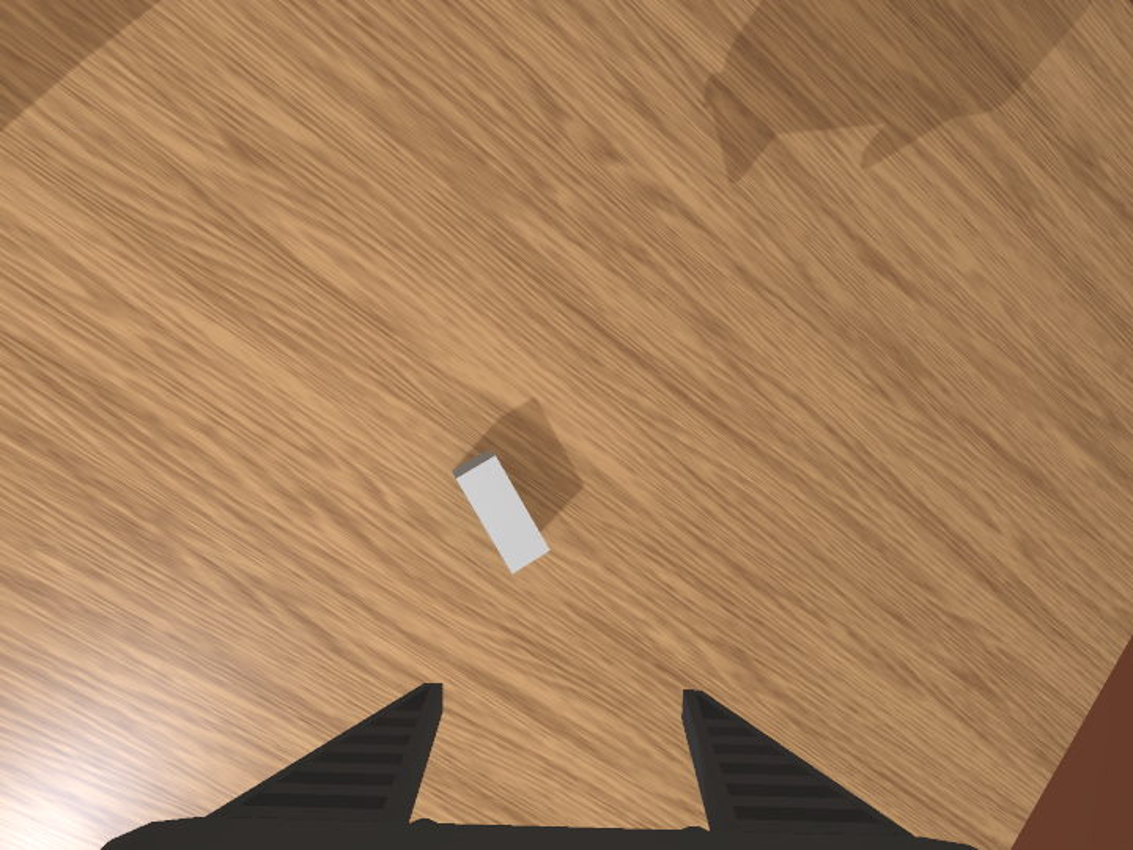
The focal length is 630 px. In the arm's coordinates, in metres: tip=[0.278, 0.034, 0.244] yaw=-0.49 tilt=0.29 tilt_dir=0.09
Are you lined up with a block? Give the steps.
Block: at (501, 510)
Going straight down, the gripper lands at: (474, 522)
Error right in the picture ≈ 0.010 m
Error up in the picture ≈ 0.012 m
Picture right, in the arm's axes = (cos(yaw), sin(yaw)) = (cos(-0.49), sin(-0.49)) = (0.882, -0.471)
Picture up, in the arm's axes = (-sin(yaw), cos(yaw)) = (0.471, 0.882)
Move = error right × picture right + error up × picture up = 0.010 × (0.882, -0.471) + 0.012 × (0.471, 0.882) = (0.014, 0.006) m
New position = tip + move = (0.278, 0.034) + (0.014, 0.006) = (0.292, 0.040) m
Length of the move = √(0.014² + 0.006²) = 0.015 m
Lined up (within 0.02 m)? 0.015 < 0.02, so yes
